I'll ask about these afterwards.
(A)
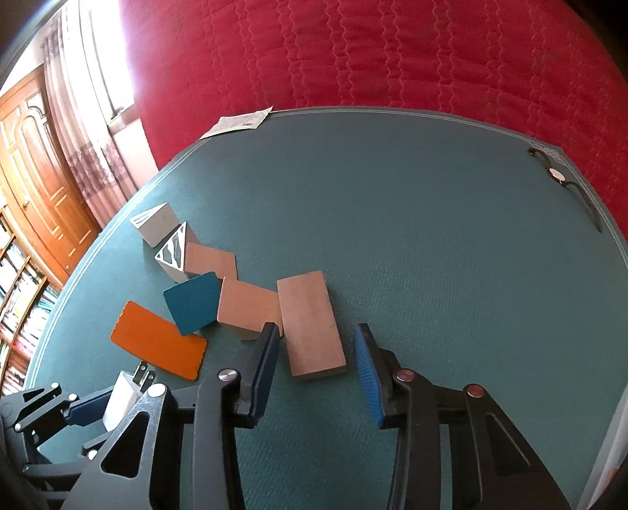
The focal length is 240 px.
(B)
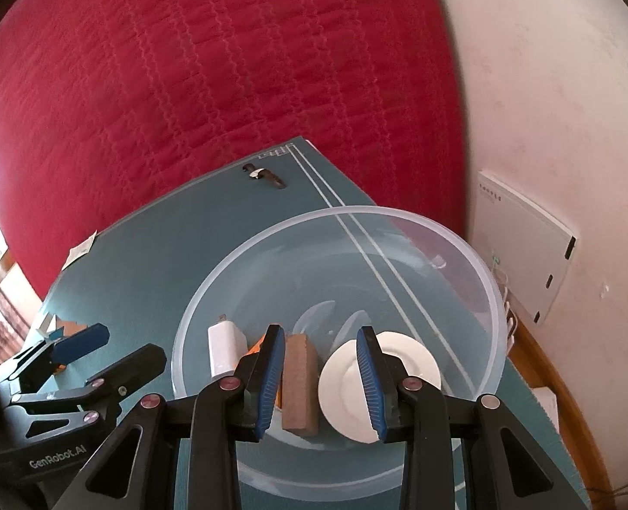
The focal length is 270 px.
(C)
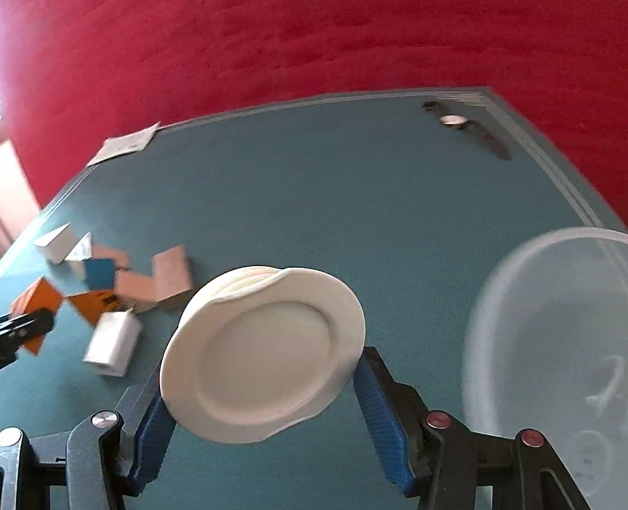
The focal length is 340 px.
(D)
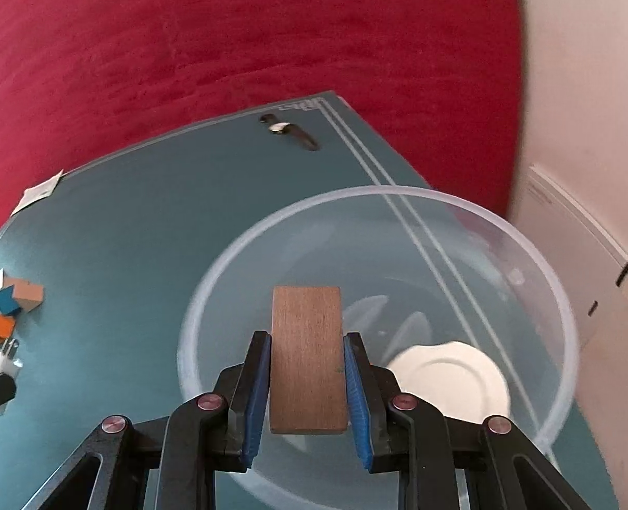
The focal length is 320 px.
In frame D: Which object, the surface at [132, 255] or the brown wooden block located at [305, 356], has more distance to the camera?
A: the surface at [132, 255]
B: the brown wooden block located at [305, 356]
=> A: the surface at [132, 255]
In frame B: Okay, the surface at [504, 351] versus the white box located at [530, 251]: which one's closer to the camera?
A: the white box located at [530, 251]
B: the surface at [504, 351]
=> B: the surface at [504, 351]
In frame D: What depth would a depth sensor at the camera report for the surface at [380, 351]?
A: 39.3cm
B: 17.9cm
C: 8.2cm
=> B: 17.9cm
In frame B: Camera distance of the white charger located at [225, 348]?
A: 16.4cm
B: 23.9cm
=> A: 16.4cm
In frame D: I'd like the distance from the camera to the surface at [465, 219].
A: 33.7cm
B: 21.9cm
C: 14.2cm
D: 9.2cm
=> B: 21.9cm
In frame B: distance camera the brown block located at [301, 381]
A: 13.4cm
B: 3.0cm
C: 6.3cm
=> A: 13.4cm
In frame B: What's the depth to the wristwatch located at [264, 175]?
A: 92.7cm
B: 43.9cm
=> B: 43.9cm
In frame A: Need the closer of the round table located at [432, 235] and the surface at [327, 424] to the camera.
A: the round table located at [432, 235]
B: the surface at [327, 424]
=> B: the surface at [327, 424]
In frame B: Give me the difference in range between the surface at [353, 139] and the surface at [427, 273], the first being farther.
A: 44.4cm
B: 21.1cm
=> A: 44.4cm
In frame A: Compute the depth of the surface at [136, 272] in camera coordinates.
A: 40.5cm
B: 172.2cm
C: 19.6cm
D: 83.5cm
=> C: 19.6cm
